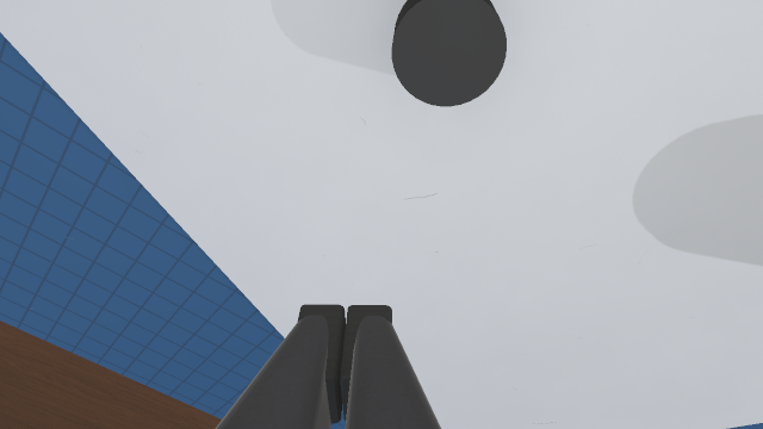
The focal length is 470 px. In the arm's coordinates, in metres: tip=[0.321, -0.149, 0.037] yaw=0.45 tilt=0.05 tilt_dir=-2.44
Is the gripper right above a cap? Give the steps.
Cap: at (448, 49)
Where the gripper would land: (381, 115)
Offset right in the image ≈ 0.025 m
Offset up in the image ≈ 0.034 m
Image right, in the arm's axes = (cos(yaw), sin(yaw)) = (cos(0.45), sin(0.45)) = (0.900, 0.435)
Image up, in the arm's axes = (-sin(yaw), cos(yaw)) = (-0.435, 0.900)
Move = offset right × image right + offset up × image up = 0.025 × (0.900, 0.435) + 0.034 × (-0.435, 0.900) = (0.008, 0.041) m
New position = tip + move = (0.321, -0.149) + (0.008, 0.041) = (0.329, -0.108) m
Distance to move = √(0.008² + 0.041²) = 0.042 m
Lined up (within 0.02 m)? 0.042 ≥ 0.02, so no
